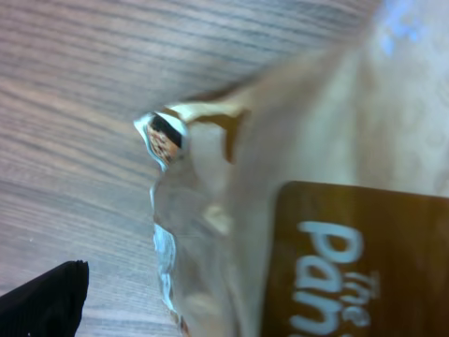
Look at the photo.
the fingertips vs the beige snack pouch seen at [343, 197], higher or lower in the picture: Lower
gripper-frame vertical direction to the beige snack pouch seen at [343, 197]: Down
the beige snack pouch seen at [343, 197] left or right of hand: Right
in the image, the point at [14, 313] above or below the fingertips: Below
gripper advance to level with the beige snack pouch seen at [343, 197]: 14.1 centimeters
